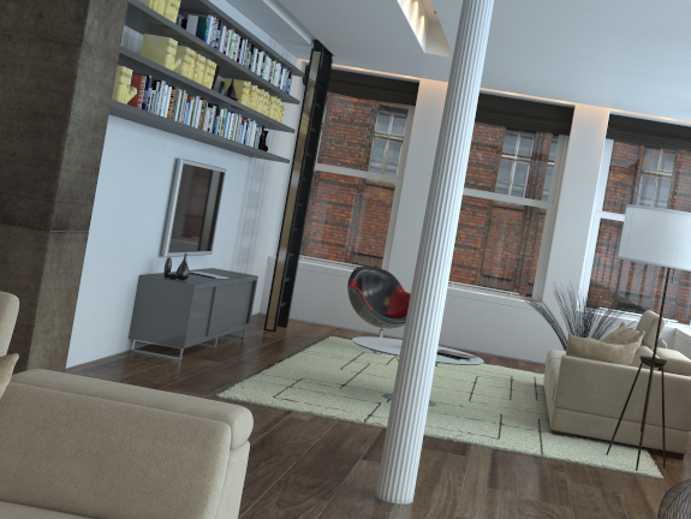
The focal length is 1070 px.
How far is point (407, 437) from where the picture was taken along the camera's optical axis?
525 cm

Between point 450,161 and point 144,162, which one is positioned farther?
point 144,162

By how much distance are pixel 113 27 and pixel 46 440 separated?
348 centimetres

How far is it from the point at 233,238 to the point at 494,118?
11.4ft

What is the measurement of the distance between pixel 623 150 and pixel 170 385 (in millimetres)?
6918

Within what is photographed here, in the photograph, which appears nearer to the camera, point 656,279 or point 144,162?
point 144,162

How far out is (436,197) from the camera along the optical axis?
17.1 ft

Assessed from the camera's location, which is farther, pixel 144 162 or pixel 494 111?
pixel 494 111

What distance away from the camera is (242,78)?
9457 mm

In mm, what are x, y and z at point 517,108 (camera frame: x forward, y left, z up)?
(12360, -2017, 1774)

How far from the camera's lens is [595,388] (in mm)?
7616

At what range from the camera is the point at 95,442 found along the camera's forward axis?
3.22 metres

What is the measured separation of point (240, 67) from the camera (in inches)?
345

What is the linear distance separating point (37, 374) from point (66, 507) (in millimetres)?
527

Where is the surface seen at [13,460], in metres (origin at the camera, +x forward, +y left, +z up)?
(3.21, 0.95, -0.58)

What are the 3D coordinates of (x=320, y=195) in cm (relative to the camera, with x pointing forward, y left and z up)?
(1285, 30, 77)

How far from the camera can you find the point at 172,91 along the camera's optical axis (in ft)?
24.4

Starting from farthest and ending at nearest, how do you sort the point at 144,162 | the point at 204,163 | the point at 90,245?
the point at 204,163 > the point at 144,162 > the point at 90,245

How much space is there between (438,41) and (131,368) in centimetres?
445

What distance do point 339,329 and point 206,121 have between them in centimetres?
458

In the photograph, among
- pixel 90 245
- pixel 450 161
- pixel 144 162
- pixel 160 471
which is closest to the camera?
pixel 160 471

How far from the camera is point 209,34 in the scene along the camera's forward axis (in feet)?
26.2

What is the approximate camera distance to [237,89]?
9.25 metres
